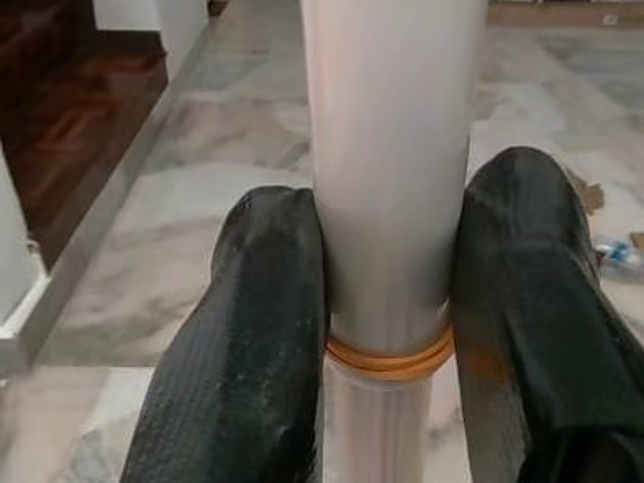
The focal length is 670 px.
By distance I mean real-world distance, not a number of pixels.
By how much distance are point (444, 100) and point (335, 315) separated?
35mm

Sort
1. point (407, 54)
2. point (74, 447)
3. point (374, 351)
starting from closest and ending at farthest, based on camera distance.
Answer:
point (407, 54) < point (374, 351) < point (74, 447)

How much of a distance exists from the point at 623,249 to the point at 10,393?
3.795 feet

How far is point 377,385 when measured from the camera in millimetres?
105

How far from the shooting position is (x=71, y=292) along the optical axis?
1.31 metres

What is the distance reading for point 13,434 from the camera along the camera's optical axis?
1.06m

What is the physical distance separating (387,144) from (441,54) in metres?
0.01

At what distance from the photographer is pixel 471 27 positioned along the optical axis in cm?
7.2

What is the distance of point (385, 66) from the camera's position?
71mm

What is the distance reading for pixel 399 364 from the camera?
0.10m

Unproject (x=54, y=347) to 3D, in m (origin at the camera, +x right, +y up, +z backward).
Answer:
(-0.470, -0.186, -1.204)

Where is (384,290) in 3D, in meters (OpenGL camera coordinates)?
(0.008, -0.007, -0.091)

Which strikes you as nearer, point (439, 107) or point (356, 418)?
point (439, 107)

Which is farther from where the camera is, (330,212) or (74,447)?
(74,447)

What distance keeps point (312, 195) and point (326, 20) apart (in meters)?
0.03

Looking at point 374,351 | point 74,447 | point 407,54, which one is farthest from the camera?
point 74,447

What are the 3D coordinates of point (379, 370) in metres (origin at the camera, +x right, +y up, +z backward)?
(0.009, -0.019, -0.102)

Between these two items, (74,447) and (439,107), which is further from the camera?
(74,447)

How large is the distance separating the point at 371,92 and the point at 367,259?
24 mm

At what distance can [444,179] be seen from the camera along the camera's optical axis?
8.4 cm

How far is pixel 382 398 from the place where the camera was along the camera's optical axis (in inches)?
4.32

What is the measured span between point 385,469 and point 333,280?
2.05 inches

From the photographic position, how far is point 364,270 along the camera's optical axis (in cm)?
8.9
